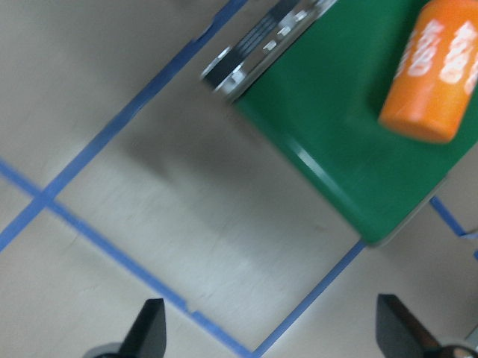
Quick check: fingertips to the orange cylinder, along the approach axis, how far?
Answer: 6.8 centimetres.
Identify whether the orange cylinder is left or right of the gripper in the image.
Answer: Right.
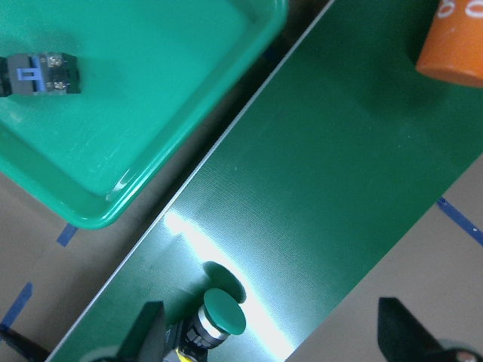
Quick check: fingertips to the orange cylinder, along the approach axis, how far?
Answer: 4.5 centimetres.
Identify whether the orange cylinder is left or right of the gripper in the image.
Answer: Right.
